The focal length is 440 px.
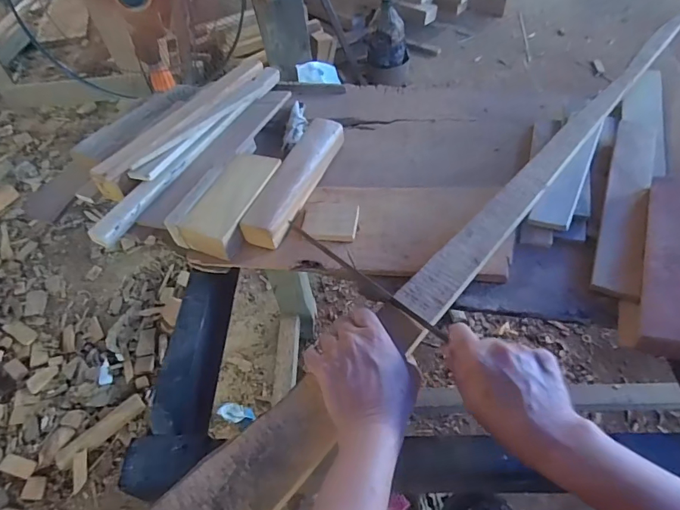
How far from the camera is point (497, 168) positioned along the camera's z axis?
1.988ft

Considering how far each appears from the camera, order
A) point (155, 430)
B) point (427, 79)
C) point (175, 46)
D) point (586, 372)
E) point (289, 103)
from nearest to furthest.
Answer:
point (155, 430), point (289, 103), point (586, 372), point (175, 46), point (427, 79)

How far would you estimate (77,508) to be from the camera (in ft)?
3.443

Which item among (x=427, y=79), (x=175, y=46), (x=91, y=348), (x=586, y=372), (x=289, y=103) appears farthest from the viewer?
(x=427, y=79)

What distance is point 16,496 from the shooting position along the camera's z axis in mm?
1072

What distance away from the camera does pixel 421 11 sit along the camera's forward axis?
2.113 m

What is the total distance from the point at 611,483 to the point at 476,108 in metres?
0.555

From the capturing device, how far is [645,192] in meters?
0.507

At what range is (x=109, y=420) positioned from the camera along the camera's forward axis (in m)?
1.176

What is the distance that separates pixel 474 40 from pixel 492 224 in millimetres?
2093

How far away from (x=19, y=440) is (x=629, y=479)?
138.7 cm

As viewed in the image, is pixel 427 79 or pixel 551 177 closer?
pixel 551 177

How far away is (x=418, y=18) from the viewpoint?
2.141 meters

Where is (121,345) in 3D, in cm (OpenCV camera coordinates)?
(-64.8, 26.8, 131.1)

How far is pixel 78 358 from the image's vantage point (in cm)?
129.1

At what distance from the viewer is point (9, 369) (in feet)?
4.222

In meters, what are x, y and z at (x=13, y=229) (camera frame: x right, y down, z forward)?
(-1.213, -0.096, 1.641)

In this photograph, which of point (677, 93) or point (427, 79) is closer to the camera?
point (677, 93)

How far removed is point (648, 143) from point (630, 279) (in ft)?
0.767

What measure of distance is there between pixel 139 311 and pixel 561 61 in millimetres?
2149

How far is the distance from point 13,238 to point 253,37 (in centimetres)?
128.9

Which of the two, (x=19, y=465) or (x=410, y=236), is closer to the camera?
(x=410, y=236)

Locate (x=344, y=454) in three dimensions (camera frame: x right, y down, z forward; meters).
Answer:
(0.003, 0.154, 0.340)
